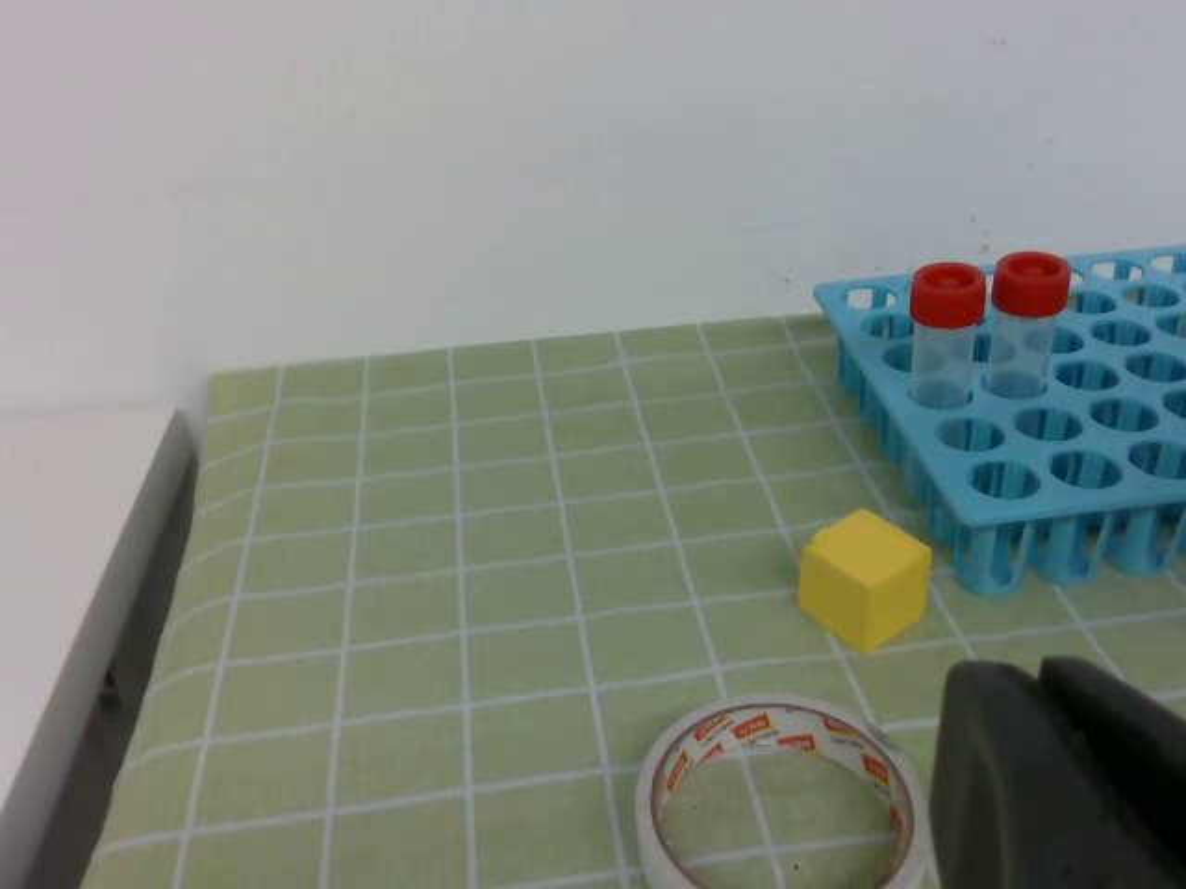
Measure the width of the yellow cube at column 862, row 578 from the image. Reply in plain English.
It measures about 5.5 cm.
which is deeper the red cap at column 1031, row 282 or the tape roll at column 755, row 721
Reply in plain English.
It's the red cap.
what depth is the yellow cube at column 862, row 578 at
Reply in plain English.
Its depth is about 43.1 cm.
